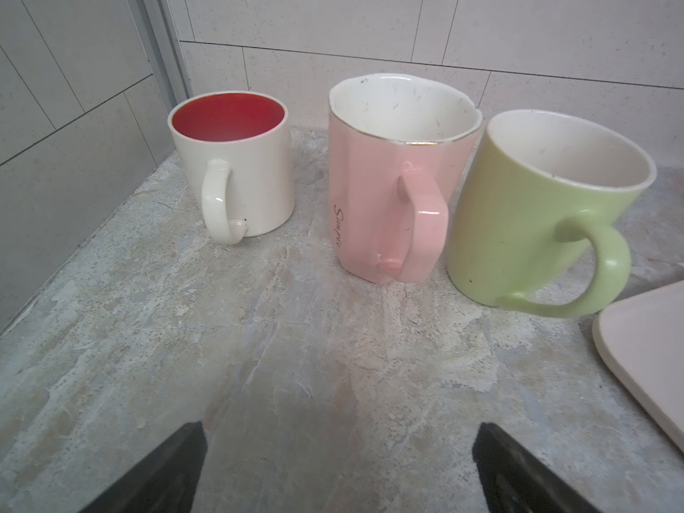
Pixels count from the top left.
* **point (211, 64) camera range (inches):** 15.3
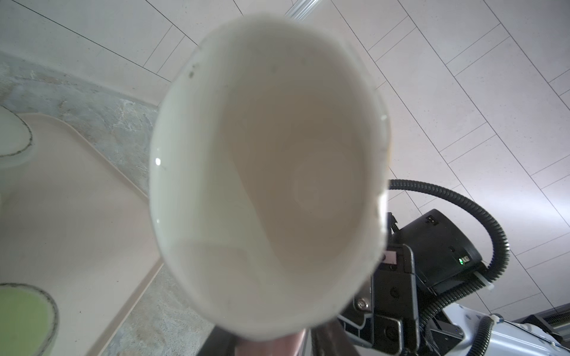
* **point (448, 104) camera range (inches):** 21.4
